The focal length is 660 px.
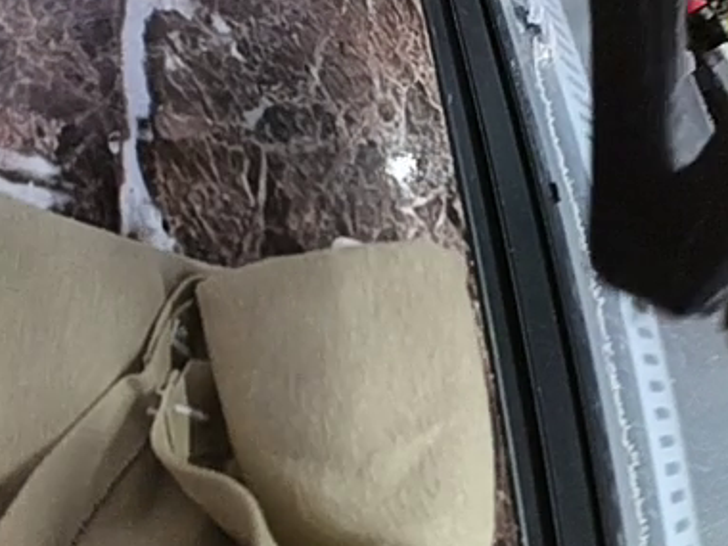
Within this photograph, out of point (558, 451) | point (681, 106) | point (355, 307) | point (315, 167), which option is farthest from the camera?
point (558, 451)

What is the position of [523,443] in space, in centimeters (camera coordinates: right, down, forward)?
(4.1, 4.4, 16.2)

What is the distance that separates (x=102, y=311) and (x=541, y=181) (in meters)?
0.171

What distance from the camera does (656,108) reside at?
0.063m

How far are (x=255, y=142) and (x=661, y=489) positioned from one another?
18.1 centimetres

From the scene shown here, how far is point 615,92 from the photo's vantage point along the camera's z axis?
6.7 cm

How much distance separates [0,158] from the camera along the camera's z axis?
88 millimetres

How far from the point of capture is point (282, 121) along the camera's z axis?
13.7 centimetres

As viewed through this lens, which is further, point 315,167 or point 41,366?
point 315,167

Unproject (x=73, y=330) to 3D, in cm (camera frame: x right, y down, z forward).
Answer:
(-3.9, 0.8, 8.2)

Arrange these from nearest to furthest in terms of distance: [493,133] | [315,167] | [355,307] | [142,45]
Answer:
[355,307], [142,45], [315,167], [493,133]

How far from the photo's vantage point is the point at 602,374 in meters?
0.203

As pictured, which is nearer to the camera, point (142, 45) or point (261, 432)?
point (261, 432)

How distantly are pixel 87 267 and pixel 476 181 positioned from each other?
0.126 meters

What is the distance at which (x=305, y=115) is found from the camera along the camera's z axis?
0.143 metres

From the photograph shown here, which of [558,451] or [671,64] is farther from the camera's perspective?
[558,451]

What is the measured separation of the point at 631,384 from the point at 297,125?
0.484 feet

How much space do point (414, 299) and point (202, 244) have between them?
0.042 meters

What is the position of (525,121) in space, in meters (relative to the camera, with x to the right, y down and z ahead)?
(0.058, -0.055, 0.229)

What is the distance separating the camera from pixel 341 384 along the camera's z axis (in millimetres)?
79

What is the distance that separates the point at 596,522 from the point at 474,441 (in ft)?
0.393

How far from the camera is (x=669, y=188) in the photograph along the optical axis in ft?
0.196

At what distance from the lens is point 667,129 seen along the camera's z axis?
0.202 ft
